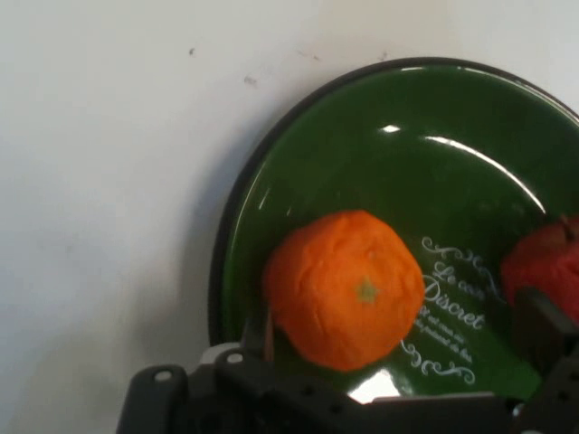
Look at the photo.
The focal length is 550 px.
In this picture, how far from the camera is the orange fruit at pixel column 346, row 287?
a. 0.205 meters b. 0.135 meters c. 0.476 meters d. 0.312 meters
a. 0.205 meters
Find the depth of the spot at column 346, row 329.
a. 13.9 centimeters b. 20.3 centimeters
b. 20.3 centimeters
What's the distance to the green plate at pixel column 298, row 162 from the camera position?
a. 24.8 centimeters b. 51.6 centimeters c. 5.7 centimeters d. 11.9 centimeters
a. 24.8 centimeters
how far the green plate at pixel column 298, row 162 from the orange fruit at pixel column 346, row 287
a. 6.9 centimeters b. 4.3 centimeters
a. 6.9 centimeters
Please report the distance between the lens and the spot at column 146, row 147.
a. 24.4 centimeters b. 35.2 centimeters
a. 24.4 centimeters
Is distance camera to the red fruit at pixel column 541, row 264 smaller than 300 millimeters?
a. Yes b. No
a. Yes
